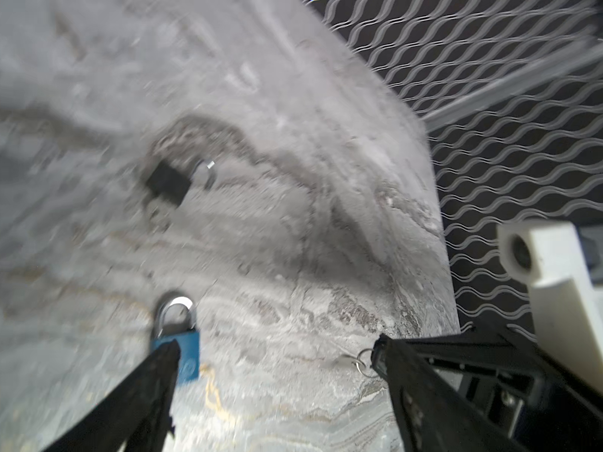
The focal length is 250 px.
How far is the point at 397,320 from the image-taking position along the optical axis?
46.9 centimetres

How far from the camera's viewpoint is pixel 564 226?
0.455 ft

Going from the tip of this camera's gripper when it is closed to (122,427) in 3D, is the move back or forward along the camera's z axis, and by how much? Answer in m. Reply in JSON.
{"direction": "back", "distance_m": 0.032}

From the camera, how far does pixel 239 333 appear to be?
251 millimetres

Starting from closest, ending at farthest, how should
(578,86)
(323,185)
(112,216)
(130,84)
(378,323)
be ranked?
1. (112,216)
2. (130,84)
3. (323,185)
4. (378,323)
5. (578,86)

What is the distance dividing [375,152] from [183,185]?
416mm

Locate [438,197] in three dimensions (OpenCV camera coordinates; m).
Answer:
(0.388, -0.078, 0.751)

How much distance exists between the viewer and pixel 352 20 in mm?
528

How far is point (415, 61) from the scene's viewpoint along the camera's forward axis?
2.093 ft

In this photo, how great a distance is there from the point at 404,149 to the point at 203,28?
0.525 meters

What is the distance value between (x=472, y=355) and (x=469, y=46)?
71.5cm

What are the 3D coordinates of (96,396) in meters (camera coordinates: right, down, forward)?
(-0.140, 0.109, 0.170)

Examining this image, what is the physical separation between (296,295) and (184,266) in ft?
0.458

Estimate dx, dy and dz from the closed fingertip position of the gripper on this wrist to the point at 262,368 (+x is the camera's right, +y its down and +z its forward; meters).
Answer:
(-0.034, 0.090, 0.168)

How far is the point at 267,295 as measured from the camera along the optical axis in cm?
28.2

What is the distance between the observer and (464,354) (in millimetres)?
159

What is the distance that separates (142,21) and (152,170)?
0.471ft

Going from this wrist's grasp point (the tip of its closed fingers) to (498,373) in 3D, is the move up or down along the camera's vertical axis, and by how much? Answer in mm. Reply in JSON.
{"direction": "down", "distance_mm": 28}

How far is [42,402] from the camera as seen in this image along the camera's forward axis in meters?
0.151

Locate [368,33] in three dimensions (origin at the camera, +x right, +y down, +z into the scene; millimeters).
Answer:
(149, -404, 558)

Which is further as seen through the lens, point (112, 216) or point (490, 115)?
point (490, 115)

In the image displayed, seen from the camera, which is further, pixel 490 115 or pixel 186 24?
pixel 490 115

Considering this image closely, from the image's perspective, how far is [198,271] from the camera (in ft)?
0.760

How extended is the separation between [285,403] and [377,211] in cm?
33.7

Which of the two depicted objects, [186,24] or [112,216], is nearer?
[112,216]

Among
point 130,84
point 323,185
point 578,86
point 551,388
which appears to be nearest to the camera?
point 551,388

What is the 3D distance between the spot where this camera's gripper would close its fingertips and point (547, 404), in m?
0.141
